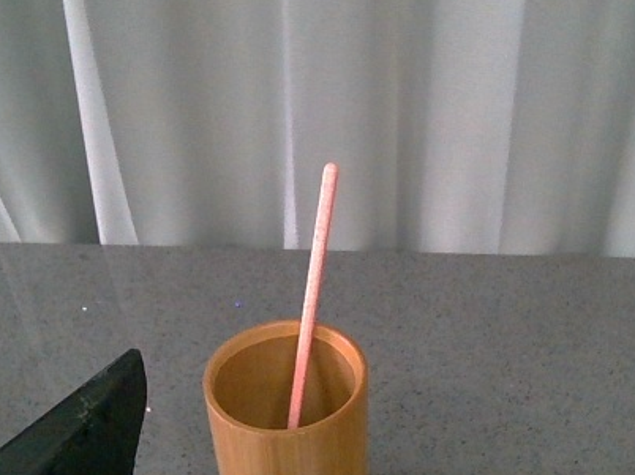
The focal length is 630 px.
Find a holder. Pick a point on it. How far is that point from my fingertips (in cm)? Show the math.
Where the fingertips would meet: pixel (389, 368), depth ≈ 10.0 cm
Holder: pixel (286, 472), depth ≈ 29.5 cm
Forward = object depth - fingertip depth = 29.5 - 10.0 = 19.5 cm
Right of the fingertips ≈ -3.3 cm
Down from the fingertips ≈ 9.3 cm
Straight-line distance = √(forward² + right² + down²) = √(19.5² + (-3.3)² + 9.3²) = 21.9 cm
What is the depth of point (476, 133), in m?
0.589
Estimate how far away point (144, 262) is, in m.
0.647
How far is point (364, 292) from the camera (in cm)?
60.3
